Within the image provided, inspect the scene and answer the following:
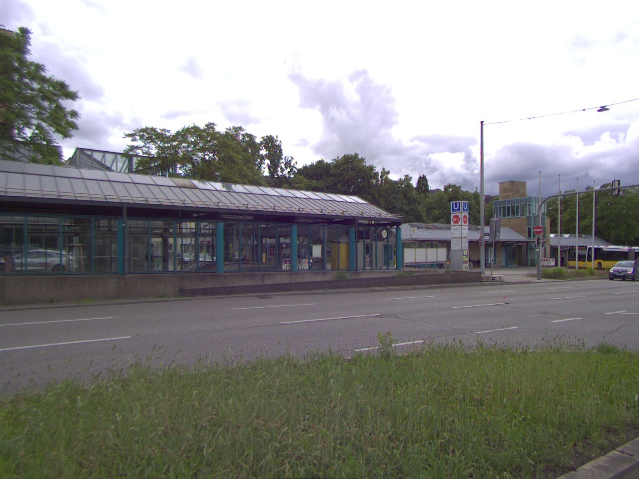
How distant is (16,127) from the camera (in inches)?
753

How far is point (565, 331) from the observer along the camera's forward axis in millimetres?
7477

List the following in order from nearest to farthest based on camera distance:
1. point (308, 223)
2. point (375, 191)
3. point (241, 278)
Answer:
point (241, 278), point (308, 223), point (375, 191)

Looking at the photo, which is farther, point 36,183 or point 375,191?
point 375,191

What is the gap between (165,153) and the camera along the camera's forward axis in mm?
25700

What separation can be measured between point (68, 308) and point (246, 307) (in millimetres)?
4792

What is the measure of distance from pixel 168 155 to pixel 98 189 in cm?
1490

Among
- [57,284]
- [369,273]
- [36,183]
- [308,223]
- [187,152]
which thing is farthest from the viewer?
[187,152]

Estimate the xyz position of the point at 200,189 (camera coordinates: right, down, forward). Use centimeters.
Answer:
(-511, -205, 1682)

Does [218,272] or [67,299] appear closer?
[67,299]

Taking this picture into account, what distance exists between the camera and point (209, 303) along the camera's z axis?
447 inches

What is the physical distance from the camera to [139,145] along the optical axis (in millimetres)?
23982

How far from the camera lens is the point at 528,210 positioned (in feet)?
169

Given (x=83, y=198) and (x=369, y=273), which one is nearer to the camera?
(x=83, y=198)

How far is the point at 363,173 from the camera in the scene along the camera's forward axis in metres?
58.0

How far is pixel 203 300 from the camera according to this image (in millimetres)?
12211

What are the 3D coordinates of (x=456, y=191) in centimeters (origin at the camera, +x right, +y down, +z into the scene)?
(2627, -899, 7643)

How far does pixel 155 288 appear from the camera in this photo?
538 inches

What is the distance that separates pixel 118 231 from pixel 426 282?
14.5 meters

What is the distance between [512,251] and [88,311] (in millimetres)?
53504

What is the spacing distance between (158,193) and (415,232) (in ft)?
91.3

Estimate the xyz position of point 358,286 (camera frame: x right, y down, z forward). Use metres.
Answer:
(1.75, 2.02, 17.73)

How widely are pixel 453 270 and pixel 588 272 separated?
1764 centimetres
